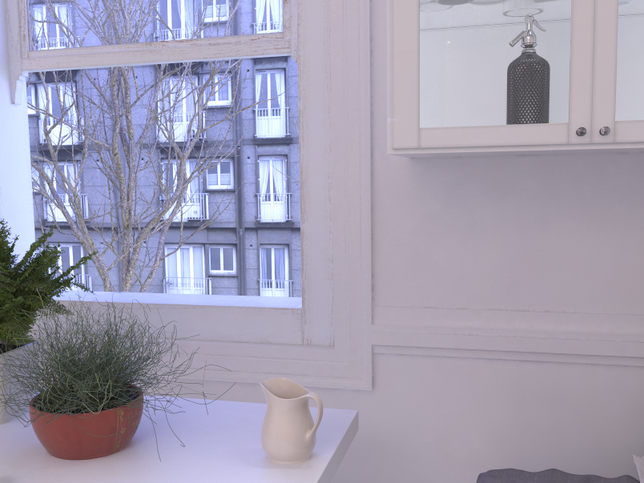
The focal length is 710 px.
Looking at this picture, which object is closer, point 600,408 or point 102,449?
point 102,449

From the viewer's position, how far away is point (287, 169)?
5.47m

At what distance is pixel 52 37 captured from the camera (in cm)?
231

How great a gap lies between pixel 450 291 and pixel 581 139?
0.62m

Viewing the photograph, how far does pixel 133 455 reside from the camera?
57.5 inches

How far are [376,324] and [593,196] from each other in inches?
25.7

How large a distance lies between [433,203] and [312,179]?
1.16 feet

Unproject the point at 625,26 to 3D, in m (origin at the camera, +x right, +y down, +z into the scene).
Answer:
(0.59, -0.42, 1.42)

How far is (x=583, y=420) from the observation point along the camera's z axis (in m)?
1.89

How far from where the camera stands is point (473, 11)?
4.85 feet

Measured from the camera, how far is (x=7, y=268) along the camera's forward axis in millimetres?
1706

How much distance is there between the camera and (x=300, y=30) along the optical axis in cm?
200

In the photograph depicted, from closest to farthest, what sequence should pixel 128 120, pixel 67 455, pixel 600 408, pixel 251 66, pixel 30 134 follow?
pixel 67 455 < pixel 600 408 < pixel 128 120 < pixel 251 66 < pixel 30 134

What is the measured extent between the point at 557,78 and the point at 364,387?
0.99 metres

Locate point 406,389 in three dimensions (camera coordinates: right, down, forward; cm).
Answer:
(24, 41, 199)

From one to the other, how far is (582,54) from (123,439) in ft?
4.00

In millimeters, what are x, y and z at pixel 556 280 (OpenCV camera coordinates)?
(609, 102, 1870)

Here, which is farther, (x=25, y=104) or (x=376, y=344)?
(x=25, y=104)

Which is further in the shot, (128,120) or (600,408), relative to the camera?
(128,120)

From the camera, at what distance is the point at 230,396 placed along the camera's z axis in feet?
6.95

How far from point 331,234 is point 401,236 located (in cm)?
21

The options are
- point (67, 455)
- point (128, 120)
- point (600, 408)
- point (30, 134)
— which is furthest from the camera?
point (30, 134)

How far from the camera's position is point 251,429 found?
1.61 metres
